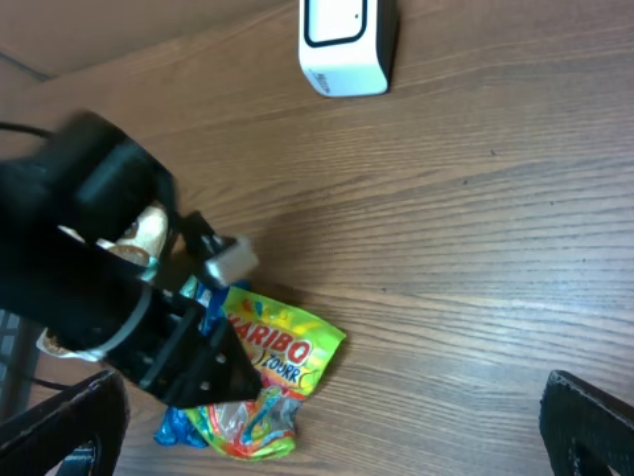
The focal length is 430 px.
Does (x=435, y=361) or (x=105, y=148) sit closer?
(x=105, y=148)

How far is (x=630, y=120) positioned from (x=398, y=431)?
323 mm

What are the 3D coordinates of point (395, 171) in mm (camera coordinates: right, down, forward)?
(80, -67, 429)

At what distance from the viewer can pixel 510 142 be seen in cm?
37.7

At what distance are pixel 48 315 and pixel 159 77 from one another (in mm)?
514

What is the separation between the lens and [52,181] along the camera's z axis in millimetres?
238

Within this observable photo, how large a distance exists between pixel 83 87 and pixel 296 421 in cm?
70.2

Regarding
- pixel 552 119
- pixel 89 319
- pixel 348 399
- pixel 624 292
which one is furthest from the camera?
pixel 348 399

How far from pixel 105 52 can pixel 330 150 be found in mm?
547

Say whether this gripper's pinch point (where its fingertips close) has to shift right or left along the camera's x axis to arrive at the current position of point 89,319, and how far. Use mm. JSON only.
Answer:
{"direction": "left", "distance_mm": 145}

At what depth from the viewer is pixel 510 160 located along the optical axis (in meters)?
0.37

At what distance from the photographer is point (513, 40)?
1.296ft

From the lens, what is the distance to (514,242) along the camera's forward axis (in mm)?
358

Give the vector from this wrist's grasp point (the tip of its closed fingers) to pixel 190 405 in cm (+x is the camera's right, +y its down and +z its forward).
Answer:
(-9.0, 8.2, 20.5)

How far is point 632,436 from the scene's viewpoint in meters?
0.07

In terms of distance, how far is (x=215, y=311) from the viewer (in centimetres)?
46.7

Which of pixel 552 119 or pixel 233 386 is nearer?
pixel 233 386

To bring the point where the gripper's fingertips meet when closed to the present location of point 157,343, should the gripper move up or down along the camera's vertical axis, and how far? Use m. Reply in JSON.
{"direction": "down", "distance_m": 0.038}

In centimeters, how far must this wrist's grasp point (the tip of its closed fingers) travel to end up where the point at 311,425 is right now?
35.6

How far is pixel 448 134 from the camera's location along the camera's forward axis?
1.340 ft

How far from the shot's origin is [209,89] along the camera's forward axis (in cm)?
60.3

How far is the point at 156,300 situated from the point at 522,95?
0.35 meters

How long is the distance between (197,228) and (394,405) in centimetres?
23.3

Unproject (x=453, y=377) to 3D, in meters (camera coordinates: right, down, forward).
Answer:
(0.117, 0.119, 0.361)

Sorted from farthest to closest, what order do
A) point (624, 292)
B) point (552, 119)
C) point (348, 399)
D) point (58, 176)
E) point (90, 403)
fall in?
point (348, 399) → point (552, 119) → point (624, 292) → point (58, 176) → point (90, 403)

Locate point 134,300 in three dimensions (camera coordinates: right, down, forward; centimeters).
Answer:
(-12.3, 4.2, 29.3)

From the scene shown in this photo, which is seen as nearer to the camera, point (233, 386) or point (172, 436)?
point (233, 386)
